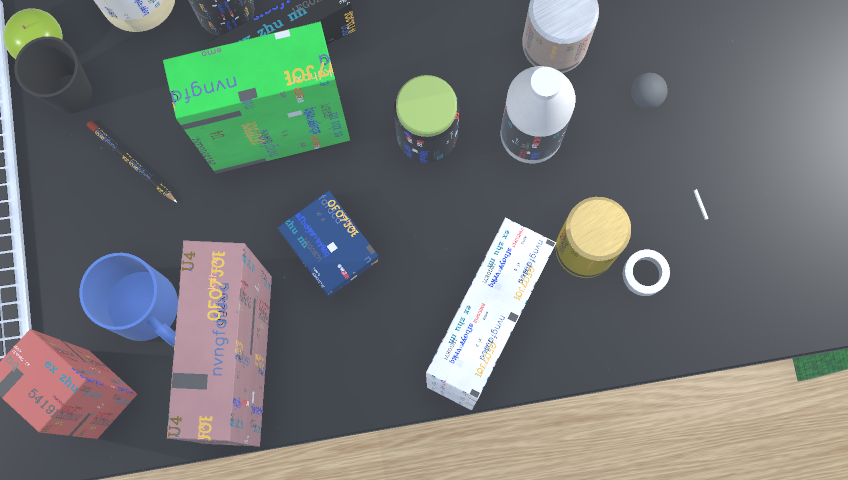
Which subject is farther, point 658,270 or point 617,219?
point 658,270

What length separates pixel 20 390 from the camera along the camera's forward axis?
3.862ft

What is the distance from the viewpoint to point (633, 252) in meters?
1.41

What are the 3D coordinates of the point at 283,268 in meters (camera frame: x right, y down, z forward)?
(-0.155, 0.031, 1.407)

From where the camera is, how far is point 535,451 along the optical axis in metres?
2.05

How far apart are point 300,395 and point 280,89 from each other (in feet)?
1.16

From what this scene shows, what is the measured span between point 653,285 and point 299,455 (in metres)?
0.86

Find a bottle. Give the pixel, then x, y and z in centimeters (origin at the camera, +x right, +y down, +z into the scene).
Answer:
[537, 114], at (11.4, -12.6, 127.8)

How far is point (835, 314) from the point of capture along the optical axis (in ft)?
4.57

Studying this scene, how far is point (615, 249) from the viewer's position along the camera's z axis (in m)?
1.28

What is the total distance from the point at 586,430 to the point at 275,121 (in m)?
0.97

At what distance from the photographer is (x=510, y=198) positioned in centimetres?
141.9

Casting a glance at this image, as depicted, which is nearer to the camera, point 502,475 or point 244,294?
point 244,294

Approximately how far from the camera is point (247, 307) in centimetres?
123.9

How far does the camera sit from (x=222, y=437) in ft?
3.84

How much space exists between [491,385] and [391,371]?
0.11 meters

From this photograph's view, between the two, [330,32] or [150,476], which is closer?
[330,32]

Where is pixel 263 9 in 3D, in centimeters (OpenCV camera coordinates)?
(-18.4, -26.4, 146.2)
